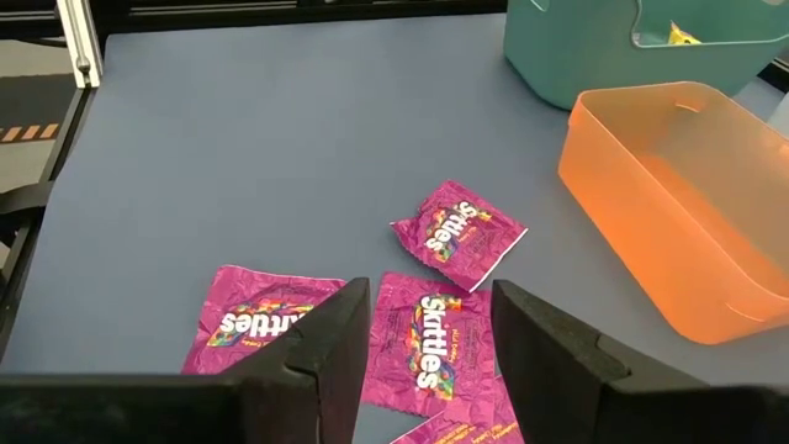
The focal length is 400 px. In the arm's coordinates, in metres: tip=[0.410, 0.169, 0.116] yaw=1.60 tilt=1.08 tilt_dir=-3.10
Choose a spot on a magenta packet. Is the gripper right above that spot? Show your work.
Magenta packet: at (461, 234)
Going straight down, the gripper lands at: (422, 420)
Gap right in the image ≈ 0.031 m
Gap up in the image ≈ 0.118 m
Image right, in the arm's axes = (cos(yaw), sin(yaw)) = (cos(1.60), sin(1.60)) = (-0.029, 1.000)
Image up, in the arm's axes = (-sin(yaw), cos(yaw)) = (-1.000, -0.029)
Move = gap right × image right + gap up × image up = 0.031 × (-0.029, 1.000) + 0.118 × (-1.000, -0.029) = (-0.119, 0.028) m
Target = tip + move = (0.410, 0.169) + (-0.119, 0.028) = (0.291, 0.197) m
Length of the move = √((-0.119)² + 0.028²) = 0.122 m
Lined up (within 0.02 m)? 0.122 ≥ 0.02, so no
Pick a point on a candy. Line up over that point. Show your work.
Candy: at (432, 357)
Going straight down, the gripper lands at: (422, 420)
Gap right in the image ≈ 0.006 m
Gap up in the image ≈ 0.033 m
Image right, in the arm's axes = (cos(yaw), sin(yaw)) = (cos(1.60), sin(1.60)) = (-0.029, 1.000)
Image up, in the arm's axes = (-sin(yaw), cos(yaw)) = (-1.000, -0.029)
Move = gap right × image right + gap up × image up = 0.006 × (-0.029, 1.000) + 0.033 × (-1.000, -0.029) = (-0.033, 0.005) m
Target = tip + move = (0.410, 0.169) + (-0.033, 0.005) = (0.377, 0.174) m
Length of the move = √((-0.033)² + 0.005²) = 0.033 m
Already lined up (within 0.02 m)? 0.033 ≥ 0.02, so no
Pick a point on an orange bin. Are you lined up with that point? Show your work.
Orange bin: at (674, 162)
Going straight down, the gripper lands at: (422, 420)
Gap right in the image ≈ 0.225 m
Gap up in the image ≈ 0.209 m
Image right, in the arm's axes = (cos(yaw), sin(yaw)) = (cos(1.60), sin(1.60)) = (-0.029, 1.000)
Image up, in the arm's axes = (-sin(yaw), cos(yaw)) = (-1.000, -0.029)
Move = gap right × image right + gap up × image up = 0.225 × (-0.029, 1.000) + 0.209 × (-1.000, -0.029) = (-0.216, 0.219) m
Target = tip + move = (0.410, 0.169) + (-0.216, 0.219) = (0.194, 0.388) m
Length of the move = √((-0.216)² + 0.219²) = 0.308 m
Lined up (within 0.02 m)? 0.308 ≥ 0.02, so no
